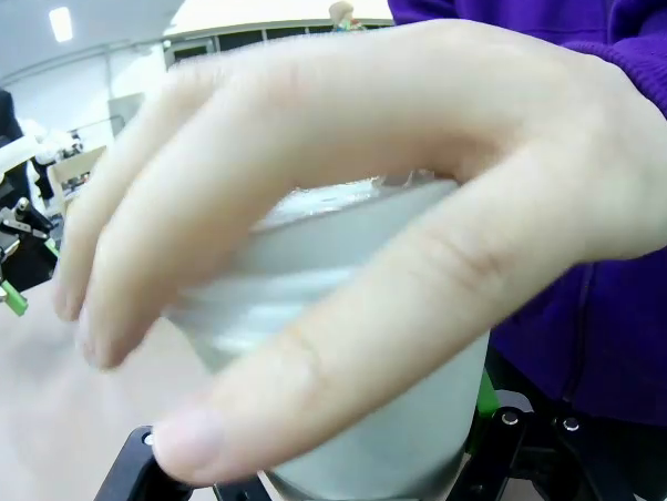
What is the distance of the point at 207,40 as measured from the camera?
5.622 metres

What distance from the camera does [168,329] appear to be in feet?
1.456

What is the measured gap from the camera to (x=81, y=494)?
222mm

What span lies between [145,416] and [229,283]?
30.7 centimetres

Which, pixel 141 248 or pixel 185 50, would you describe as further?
pixel 185 50

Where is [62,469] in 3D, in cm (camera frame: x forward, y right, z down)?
(24.5, -22.6, 18.0)

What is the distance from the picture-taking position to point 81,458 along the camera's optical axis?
0.848 ft

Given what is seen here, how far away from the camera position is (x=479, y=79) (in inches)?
2.70

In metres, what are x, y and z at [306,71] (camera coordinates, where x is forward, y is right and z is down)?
(0.067, -0.005, -0.032)

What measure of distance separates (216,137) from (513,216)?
2.04 inches

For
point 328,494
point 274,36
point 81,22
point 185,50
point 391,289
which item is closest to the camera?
point 391,289

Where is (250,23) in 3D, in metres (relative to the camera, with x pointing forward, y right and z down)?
(5.642, -1.311, -3.602)

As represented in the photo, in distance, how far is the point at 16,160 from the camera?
317mm

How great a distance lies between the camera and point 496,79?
0.225 ft

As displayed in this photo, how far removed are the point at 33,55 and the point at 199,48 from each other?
2.645 meters

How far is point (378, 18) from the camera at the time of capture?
21.372ft

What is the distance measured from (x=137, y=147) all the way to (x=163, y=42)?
21.845ft

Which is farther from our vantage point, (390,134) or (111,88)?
(111,88)

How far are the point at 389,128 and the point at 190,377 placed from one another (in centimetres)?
35.0

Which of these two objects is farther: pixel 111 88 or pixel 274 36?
pixel 274 36

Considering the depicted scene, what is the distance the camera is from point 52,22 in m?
2.957

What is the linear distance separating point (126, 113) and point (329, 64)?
6458 millimetres

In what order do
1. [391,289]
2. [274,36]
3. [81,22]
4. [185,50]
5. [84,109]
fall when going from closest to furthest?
[391,289] → [81,22] → [84,109] → [185,50] → [274,36]
